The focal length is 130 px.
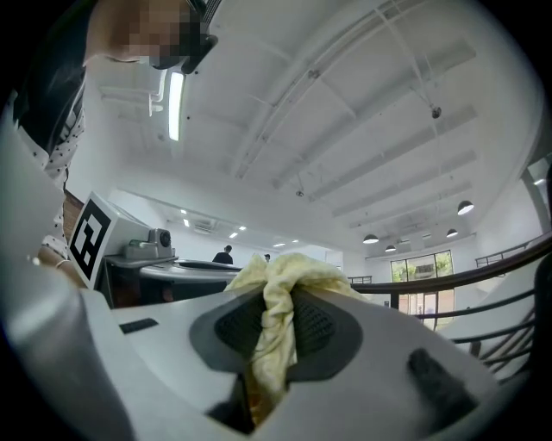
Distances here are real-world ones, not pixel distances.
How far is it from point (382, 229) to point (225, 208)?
21.132 feet

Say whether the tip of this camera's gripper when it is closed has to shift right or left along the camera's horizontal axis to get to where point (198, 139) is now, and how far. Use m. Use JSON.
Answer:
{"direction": "left", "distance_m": 1.797}

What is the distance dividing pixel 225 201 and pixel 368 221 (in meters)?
5.397

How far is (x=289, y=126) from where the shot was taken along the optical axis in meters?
2.208

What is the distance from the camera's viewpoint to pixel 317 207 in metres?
4.931

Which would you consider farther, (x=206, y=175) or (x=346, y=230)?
(x=346, y=230)

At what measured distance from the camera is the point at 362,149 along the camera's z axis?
2.521m

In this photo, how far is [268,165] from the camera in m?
3.241

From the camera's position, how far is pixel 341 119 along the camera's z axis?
195.8 centimetres

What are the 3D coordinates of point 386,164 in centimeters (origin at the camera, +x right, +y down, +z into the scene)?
(278.3, -141.1, 268.9)

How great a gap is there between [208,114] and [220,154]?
39.52 inches

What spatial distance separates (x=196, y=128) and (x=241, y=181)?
1750 mm

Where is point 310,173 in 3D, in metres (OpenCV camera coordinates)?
(0.827, -1.274, 3.496)

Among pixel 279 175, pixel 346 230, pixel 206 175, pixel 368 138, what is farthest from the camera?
pixel 346 230

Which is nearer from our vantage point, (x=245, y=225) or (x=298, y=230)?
(x=245, y=225)

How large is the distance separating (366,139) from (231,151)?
3051mm

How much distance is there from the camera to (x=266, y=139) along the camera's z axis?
234.0 centimetres

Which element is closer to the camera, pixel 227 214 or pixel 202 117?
pixel 202 117

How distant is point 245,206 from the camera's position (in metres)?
3.414

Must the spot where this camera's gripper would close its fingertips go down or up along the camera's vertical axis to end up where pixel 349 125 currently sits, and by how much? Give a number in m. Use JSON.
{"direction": "up", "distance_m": 1.841}

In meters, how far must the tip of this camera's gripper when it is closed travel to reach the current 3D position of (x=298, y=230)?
4.286

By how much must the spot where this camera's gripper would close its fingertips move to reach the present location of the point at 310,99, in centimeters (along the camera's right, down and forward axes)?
(51.3, -206.0, 158.0)

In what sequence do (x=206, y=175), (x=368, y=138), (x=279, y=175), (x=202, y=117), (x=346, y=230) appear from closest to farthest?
(x=202, y=117) < (x=368, y=138) < (x=206, y=175) < (x=279, y=175) < (x=346, y=230)

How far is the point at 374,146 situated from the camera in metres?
2.378

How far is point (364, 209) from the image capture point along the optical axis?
4.448 m

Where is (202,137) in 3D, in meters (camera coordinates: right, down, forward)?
(-1.694, -1.754, 2.266)

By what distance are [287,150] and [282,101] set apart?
1.228 metres
